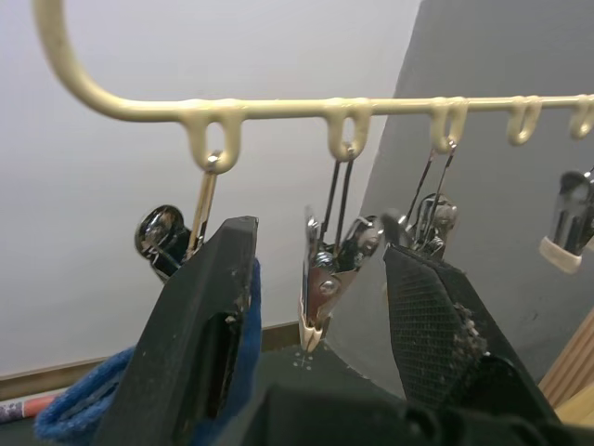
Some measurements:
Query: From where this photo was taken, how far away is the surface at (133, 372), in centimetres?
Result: 5.5 cm
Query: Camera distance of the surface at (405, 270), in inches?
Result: 3.6 in
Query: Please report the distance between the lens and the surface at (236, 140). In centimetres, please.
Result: 11.0 cm
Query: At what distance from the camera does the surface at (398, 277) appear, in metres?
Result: 0.094 m
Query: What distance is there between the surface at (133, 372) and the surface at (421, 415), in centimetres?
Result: 4.3 cm
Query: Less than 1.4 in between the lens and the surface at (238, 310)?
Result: nope
